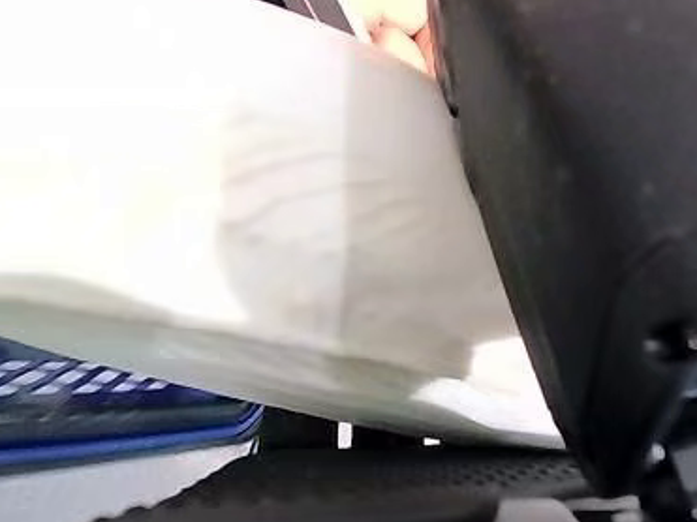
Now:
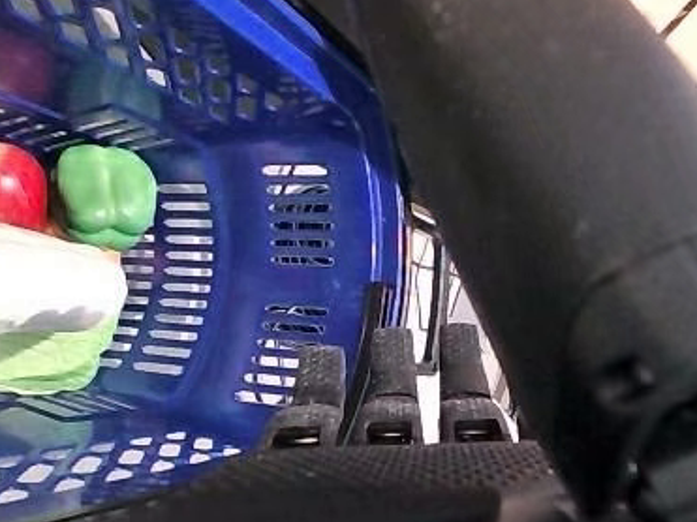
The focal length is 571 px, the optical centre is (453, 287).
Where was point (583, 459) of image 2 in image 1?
on the gripper
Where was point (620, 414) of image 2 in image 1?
on the gripper
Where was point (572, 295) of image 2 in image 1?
on the gripper
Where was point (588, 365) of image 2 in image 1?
on the gripper
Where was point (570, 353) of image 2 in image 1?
on the gripper
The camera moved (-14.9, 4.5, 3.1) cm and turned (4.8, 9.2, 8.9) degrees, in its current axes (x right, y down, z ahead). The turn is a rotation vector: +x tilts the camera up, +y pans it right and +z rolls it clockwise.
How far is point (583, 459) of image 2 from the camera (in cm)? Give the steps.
In image 1: it moves with the camera, so can't triangulate
Estimated depth ≈ 5.8 cm
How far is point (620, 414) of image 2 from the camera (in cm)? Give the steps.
In image 1: it moves with the camera, so can't triangulate
Estimated depth ≈ 5.3 cm
